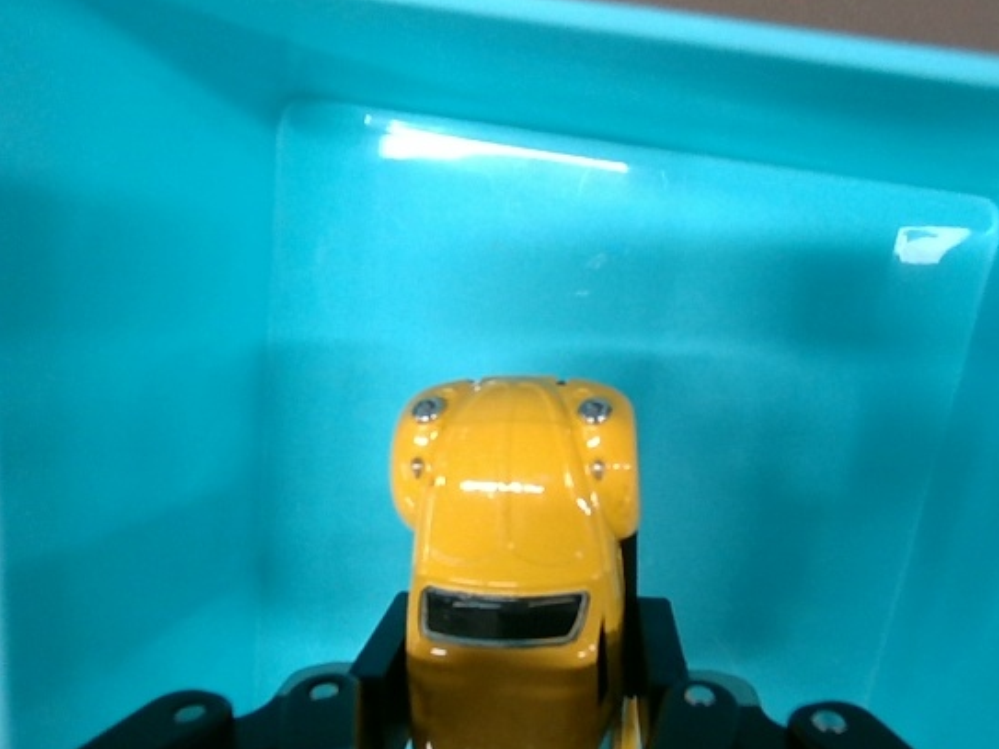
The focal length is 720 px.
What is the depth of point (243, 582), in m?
0.237
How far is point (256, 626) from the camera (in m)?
0.252
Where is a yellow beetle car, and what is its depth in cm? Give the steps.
Position in the image: (516, 475)
Endpoints: (409, 600), (624, 600)
Span in pixels = 624 - 409 = 215 px
True span ~ 3.9 cm
Distance from the camera = focal length * true span / span in pixels = 720 * 3.9 / 215 = 13.1 cm
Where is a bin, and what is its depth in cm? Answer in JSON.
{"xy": [295, 194], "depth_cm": 22.3}
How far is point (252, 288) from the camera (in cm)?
21.6
